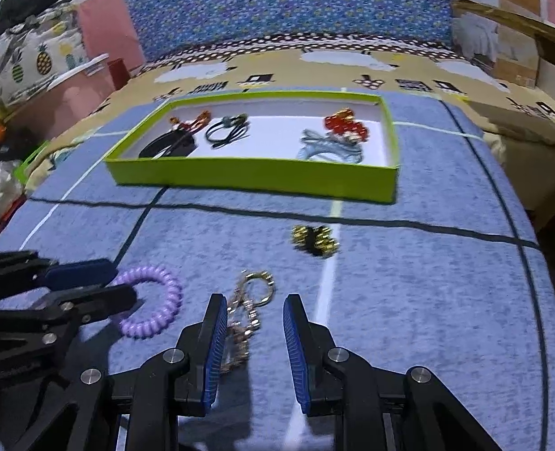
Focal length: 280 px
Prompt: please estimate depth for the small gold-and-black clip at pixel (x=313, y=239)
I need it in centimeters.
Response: Maybe 17.2 cm.

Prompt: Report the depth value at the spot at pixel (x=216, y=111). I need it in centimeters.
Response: About 33.7 cm.

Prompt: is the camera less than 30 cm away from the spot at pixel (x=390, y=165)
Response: Yes.

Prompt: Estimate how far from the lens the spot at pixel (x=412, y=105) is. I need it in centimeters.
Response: Around 32.7 cm.

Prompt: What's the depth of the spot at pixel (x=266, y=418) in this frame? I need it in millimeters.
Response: That's 107 mm.

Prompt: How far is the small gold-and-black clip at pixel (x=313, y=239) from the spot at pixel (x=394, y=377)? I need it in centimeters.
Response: It's about 10.9 cm.

